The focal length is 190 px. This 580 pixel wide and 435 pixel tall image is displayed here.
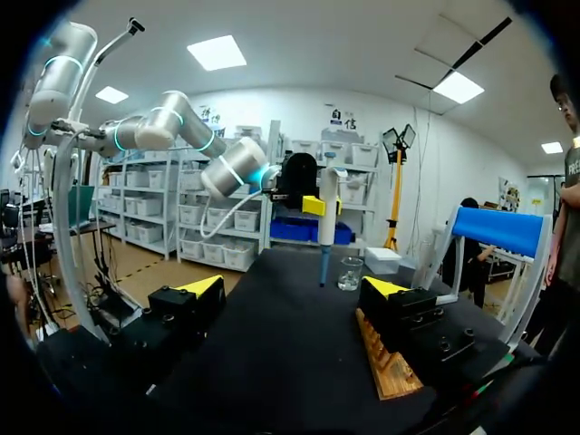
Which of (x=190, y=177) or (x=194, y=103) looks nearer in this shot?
(x=190, y=177)

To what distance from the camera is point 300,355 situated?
9.76 inches

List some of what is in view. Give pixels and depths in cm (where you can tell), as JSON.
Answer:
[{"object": "beaker", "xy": [350, 272]}, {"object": "pipette", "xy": [327, 216], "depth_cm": 28.5}]

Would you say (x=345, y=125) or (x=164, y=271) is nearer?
(x=164, y=271)

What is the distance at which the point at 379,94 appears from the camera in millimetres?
2250

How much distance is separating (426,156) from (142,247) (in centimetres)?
467.9

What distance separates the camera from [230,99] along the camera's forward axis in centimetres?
247.5

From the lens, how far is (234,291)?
1.440 feet

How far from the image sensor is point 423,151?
230.7cm

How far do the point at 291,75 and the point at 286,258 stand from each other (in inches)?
97.10

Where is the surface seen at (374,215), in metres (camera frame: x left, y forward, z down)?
(-0.882, 1.967, 0.028)

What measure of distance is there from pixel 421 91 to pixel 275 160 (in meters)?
2.27

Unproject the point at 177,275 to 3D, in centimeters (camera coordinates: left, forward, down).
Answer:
(135.3, 183.4, 72.2)

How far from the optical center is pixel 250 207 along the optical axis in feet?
8.05

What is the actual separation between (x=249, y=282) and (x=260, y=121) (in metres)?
2.49

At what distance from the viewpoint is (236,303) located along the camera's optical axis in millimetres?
389

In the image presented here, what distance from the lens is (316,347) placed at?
26.9 centimetres

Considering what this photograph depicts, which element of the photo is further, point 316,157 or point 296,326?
point 316,157
